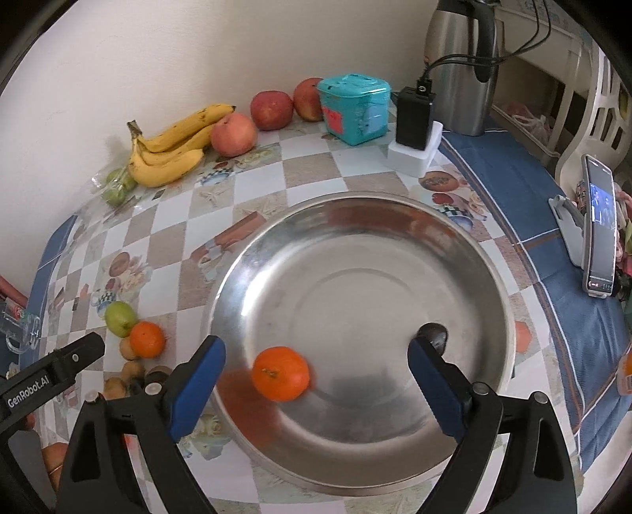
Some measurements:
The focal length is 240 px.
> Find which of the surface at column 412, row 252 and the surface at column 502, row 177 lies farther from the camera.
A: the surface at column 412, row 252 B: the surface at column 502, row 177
B: the surface at column 502, row 177
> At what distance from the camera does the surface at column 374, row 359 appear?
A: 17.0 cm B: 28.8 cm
A: 17.0 cm
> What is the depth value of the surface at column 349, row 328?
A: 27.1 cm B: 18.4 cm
B: 18.4 cm
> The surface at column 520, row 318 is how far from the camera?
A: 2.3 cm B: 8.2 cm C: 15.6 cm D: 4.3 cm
C: 15.6 cm
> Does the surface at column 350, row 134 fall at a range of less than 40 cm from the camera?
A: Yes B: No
A: Yes
